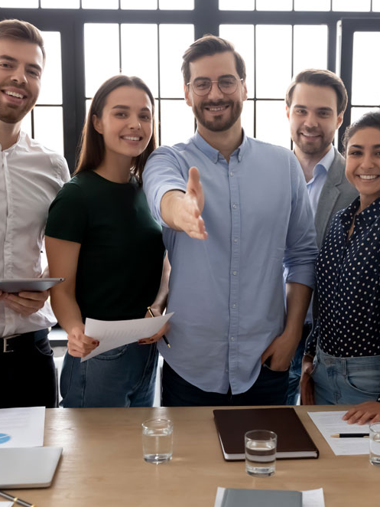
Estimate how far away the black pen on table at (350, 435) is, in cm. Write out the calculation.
Endpoints: (331, 435), (369, 435)
Real size ≈ 9.9 cm
Size in the image = 369 - 331 = 38 px
Focal length ≈ 580 px
Depth = focal length × real size / size in the image = 580 × 9.9 / 38 = 151.1 cm
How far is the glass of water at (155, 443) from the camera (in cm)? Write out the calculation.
Endpoints: (157, 417), (157, 464)
Real size ≈ 10.9 cm
Size in the image = 464 - 417 = 47 px
Depth = focal length × real size / size in the image = 580 × 10.9 / 47 = 134.5 cm
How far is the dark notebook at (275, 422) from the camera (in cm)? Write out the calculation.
Endpoints: (217, 435), (308, 432)
Real size ≈ 23.7 cm
Size in the image = √((308 - 217)² + (435 - 432)²) = 91 px
Depth = focal length × real size / size in the image = 580 × 23.7 / 91 = 151.1 cm
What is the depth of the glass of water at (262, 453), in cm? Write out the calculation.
Endpoints: (260, 429), (260, 476)
Real size ≈ 10.5 cm
Size in the image = 476 - 429 = 47 px
Depth = focal length × real size / size in the image = 580 × 10.5 / 47 = 129.6 cm
